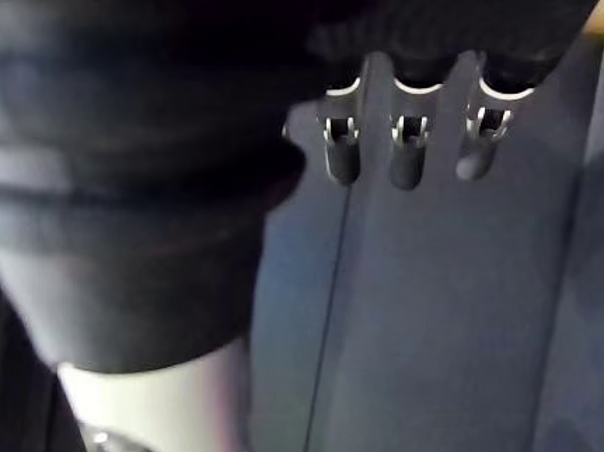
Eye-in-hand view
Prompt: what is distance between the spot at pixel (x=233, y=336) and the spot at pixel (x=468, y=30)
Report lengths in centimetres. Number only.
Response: 6.2

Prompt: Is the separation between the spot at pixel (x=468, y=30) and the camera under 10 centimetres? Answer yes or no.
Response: yes

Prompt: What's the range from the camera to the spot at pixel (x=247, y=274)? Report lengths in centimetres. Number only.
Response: 6.4

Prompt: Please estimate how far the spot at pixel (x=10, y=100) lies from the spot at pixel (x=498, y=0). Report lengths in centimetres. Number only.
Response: 6.4

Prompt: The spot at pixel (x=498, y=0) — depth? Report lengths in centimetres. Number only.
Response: 6.4

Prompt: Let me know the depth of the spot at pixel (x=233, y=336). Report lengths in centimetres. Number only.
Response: 6.7

